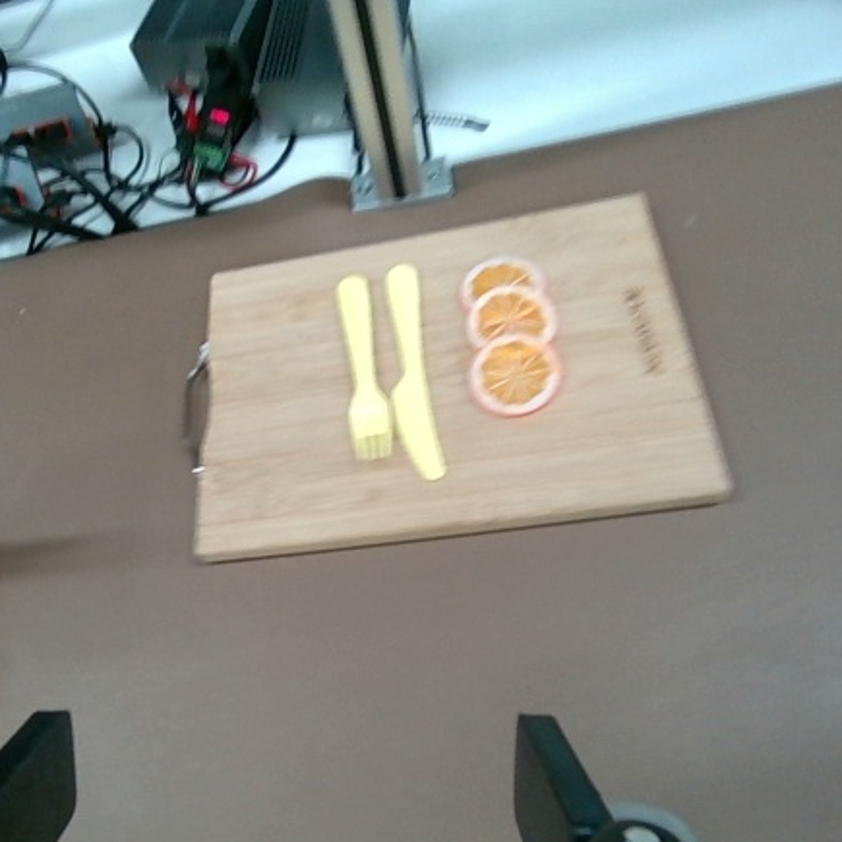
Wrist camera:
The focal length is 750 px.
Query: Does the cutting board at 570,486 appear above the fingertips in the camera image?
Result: yes
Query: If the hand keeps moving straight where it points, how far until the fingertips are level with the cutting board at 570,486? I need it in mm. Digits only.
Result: 293
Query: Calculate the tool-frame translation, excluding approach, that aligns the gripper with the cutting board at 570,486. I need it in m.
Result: 0.15 right, 0.03 up
